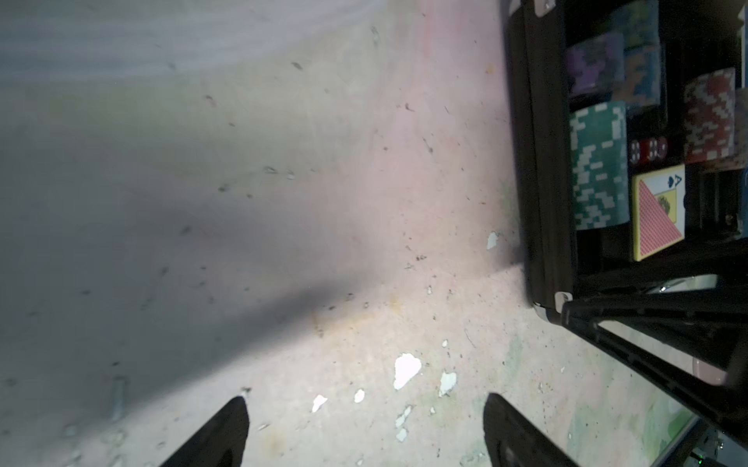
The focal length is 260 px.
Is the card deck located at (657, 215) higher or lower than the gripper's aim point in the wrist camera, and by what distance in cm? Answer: Nudge it 1.0 cm up.
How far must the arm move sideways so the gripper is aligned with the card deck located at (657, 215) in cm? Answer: Something like 23.2 cm to the right.
